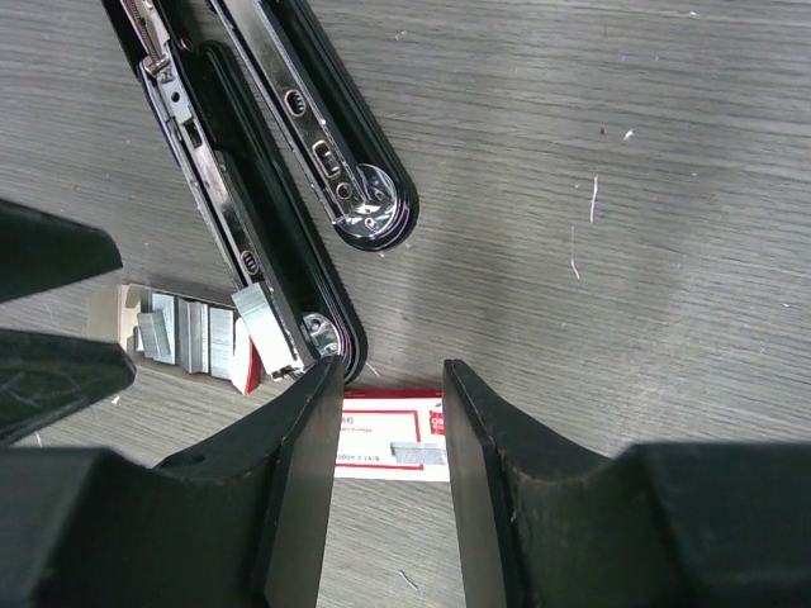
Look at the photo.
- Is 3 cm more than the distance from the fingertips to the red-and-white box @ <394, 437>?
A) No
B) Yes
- A
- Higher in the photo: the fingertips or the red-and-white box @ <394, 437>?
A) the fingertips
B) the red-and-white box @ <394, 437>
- A
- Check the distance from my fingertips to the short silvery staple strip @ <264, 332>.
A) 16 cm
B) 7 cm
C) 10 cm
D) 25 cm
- B
